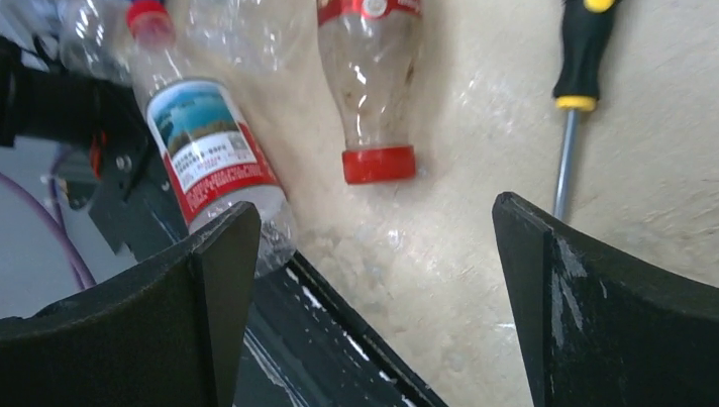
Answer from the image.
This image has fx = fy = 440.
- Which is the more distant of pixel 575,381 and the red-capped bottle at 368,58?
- the red-capped bottle at 368,58
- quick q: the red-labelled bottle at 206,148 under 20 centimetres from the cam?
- no
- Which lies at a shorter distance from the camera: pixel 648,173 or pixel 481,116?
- pixel 648,173
